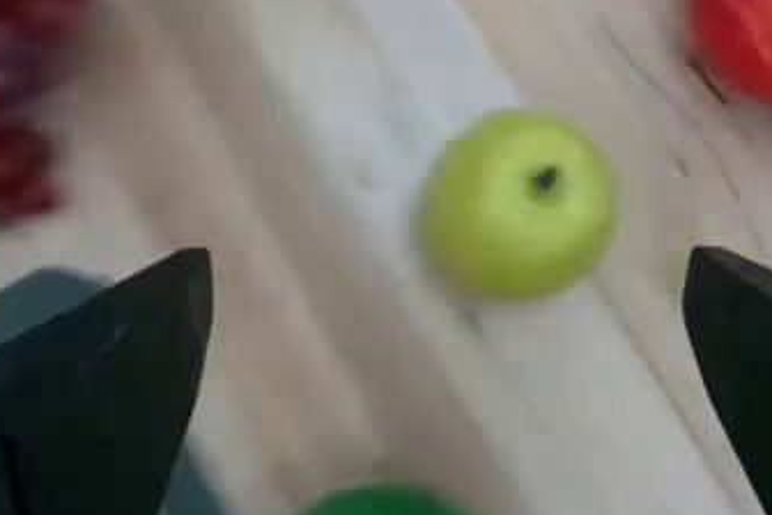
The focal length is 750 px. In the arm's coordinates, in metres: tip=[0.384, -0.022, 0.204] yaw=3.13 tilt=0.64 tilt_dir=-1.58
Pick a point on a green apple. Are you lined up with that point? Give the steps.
Green apple: pixel (518, 219)
Spot straight below the gripper: (402, 339)
Error right in the picture ≈ 0.040 m
Error up in the picture ≈ 0.039 m
Picture right, in the arm's axes = (cos(yaw), sin(yaw)) = (cos(3.13), sin(3.13)) = (-1.000, 0.012)
Picture up, in the arm's axes = (-sin(yaw), cos(yaw)) = (-0.012, -1.000)
Move = error right × picture right + error up × picture up = 0.040 × (-1.000, 0.012) + 0.039 × (-0.012, -1.000) = (-0.040, -0.039) m
New position = tip + move = (0.384, -0.022) + (-0.040, -0.039) = (0.344, -0.061) m
Distance to move = √((-0.040)² + (-0.039)²) = 0.056 m
Lined up (within 0.02 m)? 0.056 ≥ 0.02, so no
